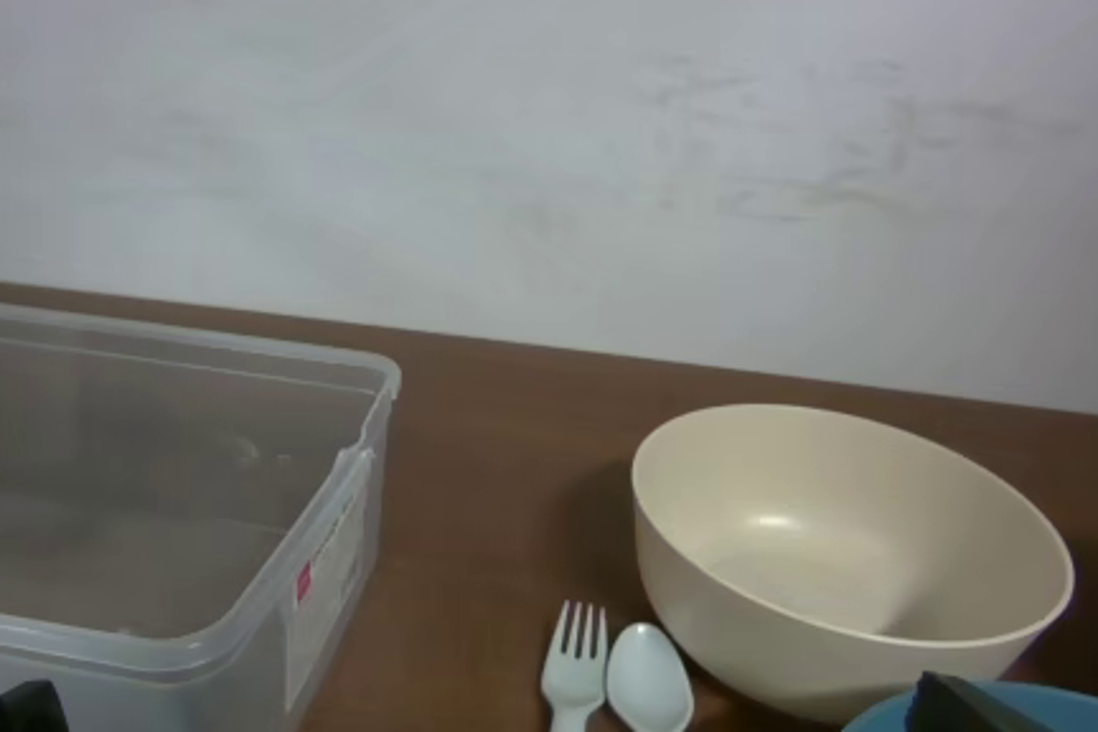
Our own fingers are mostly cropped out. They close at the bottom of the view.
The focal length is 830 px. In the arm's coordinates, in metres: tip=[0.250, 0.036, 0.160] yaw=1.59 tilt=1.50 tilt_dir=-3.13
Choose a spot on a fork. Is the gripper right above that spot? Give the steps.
Fork: at (573, 667)
Where the gripper would land: below the picture
Offset right in the picture ≈ 0.048 m
Offset up in the picture ≈ 0.176 m
Picture right, in the arm's axes = (cos(yaw), sin(yaw)) = (cos(1.59), sin(1.59)) = (-0.019, 1.000)
Picture up, in the arm's axes = (-sin(yaw), cos(yaw)) = (-1.000, -0.019)
Move = offset right × picture right + offset up × picture up = 0.048 × (-0.019, 1.000) + 0.176 × (-1.000, -0.019) = (-0.177, 0.045) m
Target = tip + move = (0.250, 0.036) + (-0.177, 0.045) = (0.073, 0.081) m
Distance to move = √((-0.177)² + 0.045²) = 0.183 m
Lined up (within 0.02 m)? 0.183 ≥ 0.02, so no
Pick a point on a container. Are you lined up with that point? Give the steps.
Container: at (151, 570)
Where the gripper would land: below the picture
Offset right in the picture ≈ -0.139 m
Offset up in the picture ≈ 0.233 m
Picture right, in the arm's axes = (cos(yaw), sin(yaw)) = (cos(1.59), sin(1.59)) = (-0.019, 1.000)
Picture up, in the arm's axes = (-sin(yaw), cos(yaw)) = (-1.000, -0.019)
Move = offset right × picture right + offset up × picture up = -0.139 × (-0.019, 1.000) + 0.233 × (-1.000, -0.019) = (-0.230, -0.143) m
Target = tip + move = (0.250, 0.036) + (-0.230, -0.143) = (0.020, -0.107) m
Distance to move = √((-0.230)² + (-0.143)²) = 0.271 m
Lined up (within 0.02 m)? 0.271 ≥ 0.02, so no
